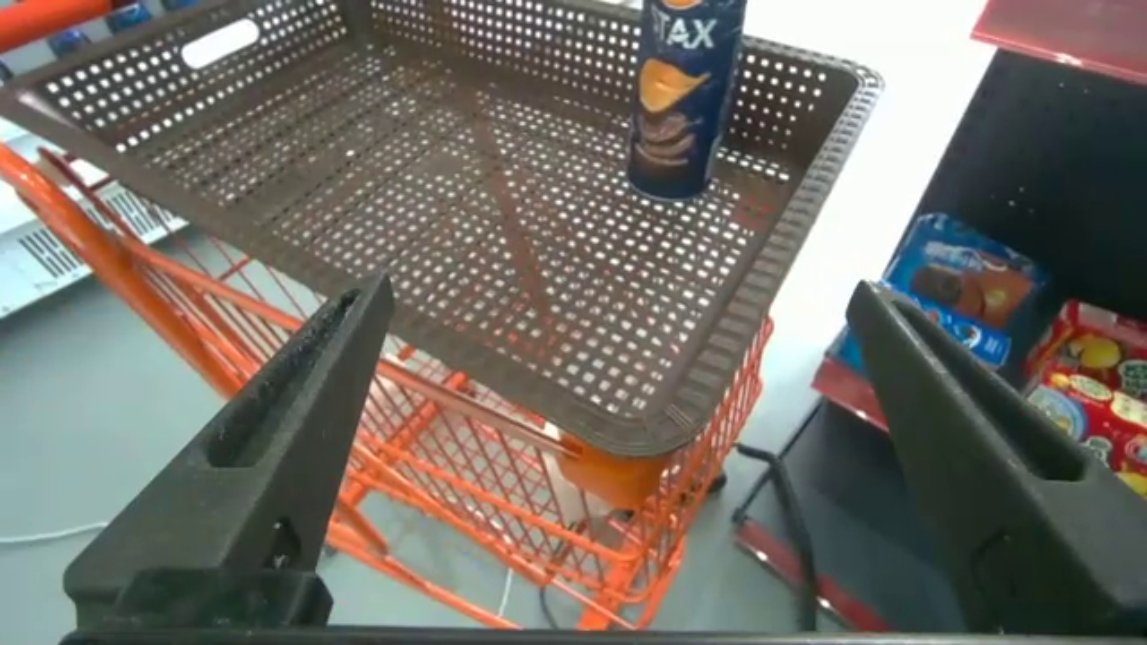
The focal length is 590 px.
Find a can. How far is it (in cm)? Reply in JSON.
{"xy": [690, 27], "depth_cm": 32.9}
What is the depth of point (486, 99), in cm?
51.5
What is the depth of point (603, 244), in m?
0.402
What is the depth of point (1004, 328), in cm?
65.7
